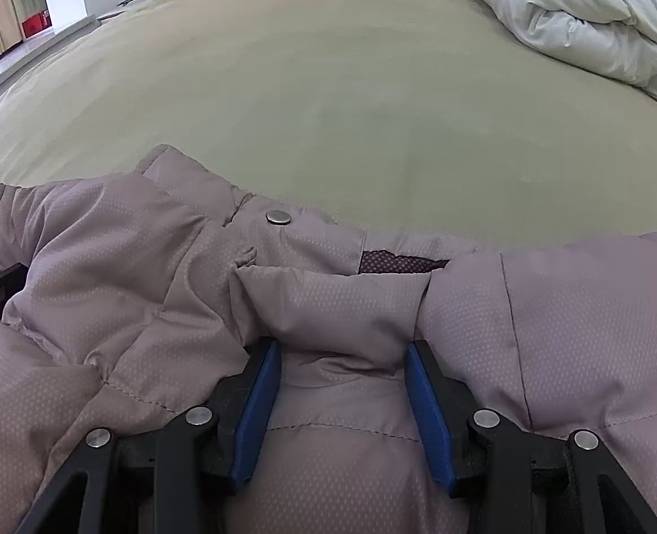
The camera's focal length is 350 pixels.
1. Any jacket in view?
Yes.
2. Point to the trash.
Not found.
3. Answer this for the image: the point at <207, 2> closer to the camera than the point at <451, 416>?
No.
